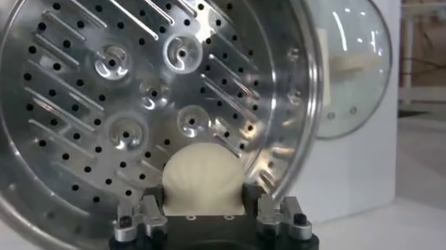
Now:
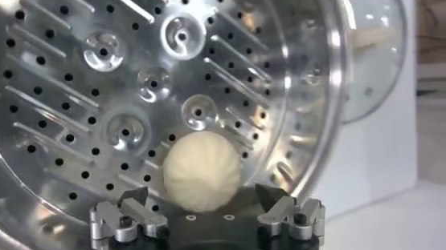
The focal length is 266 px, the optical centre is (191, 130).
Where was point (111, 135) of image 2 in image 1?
[113, 136]
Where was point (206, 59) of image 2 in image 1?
[202, 75]
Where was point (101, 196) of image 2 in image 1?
[100, 190]
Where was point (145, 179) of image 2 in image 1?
[141, 177]
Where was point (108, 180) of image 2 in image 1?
[108, 176]
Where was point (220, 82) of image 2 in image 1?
[213, 96]
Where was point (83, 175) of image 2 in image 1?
[86, 170]
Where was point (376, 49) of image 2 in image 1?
[363, 71]
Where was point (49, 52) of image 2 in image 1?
[64, 60]
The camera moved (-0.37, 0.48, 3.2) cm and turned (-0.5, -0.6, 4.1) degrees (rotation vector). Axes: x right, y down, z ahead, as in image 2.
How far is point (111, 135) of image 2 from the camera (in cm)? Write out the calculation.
In image 1: (113, 136)
Lens distortion: small
Without the rotation = (113, 136) rotated by (0.5, 0.6, -4.1) degrees = (117, 139)
Shift in x = 117 - 111 = 6 px, too small to triangulate
Estimated depth ≈ 24.3 cm
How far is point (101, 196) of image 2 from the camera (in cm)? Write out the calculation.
In image 1: (100, 190)
Lens distortion: small
Without the rotation = (100, 190) rotated by (0.5, 0.6, -4.1) degrees = (108, 194)
Shift in x = 108 - 101 = 7 px, too small to triangulate
Estimated depth ≈ 24.9 cm
